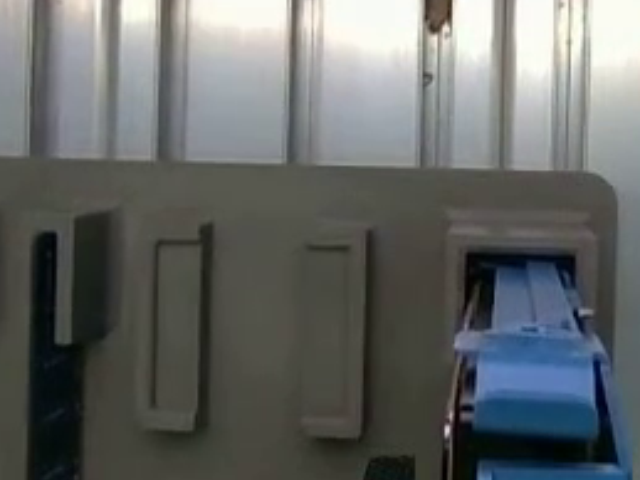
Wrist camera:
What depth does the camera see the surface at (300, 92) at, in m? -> approximately 0.297 m
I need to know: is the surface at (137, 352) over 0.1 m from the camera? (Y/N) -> Y
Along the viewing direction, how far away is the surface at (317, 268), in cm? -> approximately 28.3 cm
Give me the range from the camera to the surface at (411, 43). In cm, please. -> approximately 28.8 cm
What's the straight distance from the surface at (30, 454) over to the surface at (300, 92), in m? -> approximately 0.123 m
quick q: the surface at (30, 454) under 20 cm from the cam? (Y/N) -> N
